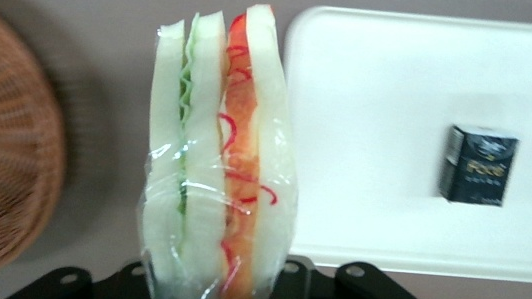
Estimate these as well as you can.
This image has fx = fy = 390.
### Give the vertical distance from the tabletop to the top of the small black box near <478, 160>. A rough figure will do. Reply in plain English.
It reaches 3 centimeters.

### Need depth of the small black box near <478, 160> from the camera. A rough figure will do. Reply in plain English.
Estimated at 36 centimeters.

